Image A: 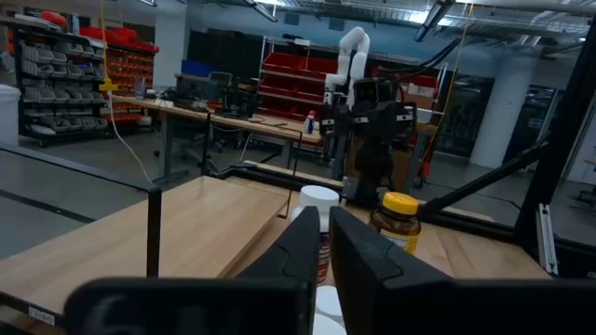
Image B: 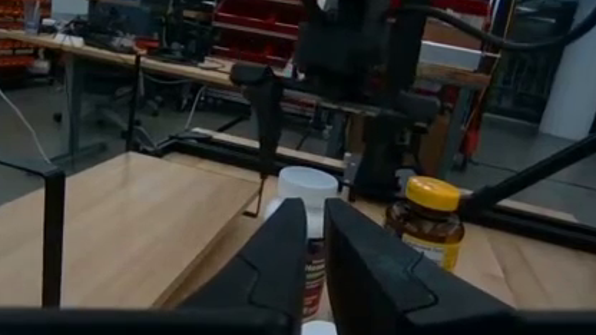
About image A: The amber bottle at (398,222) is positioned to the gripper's right.
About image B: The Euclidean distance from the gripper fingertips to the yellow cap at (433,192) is 327 mm.
